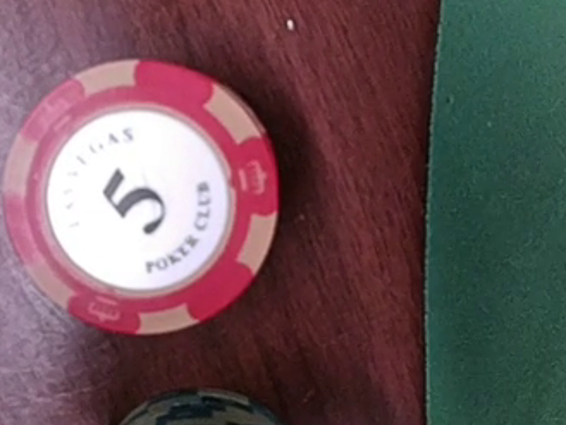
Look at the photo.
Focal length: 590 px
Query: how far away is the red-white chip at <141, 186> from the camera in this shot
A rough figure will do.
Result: That's 81mm.
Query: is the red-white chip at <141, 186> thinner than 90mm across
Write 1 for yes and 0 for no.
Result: 1
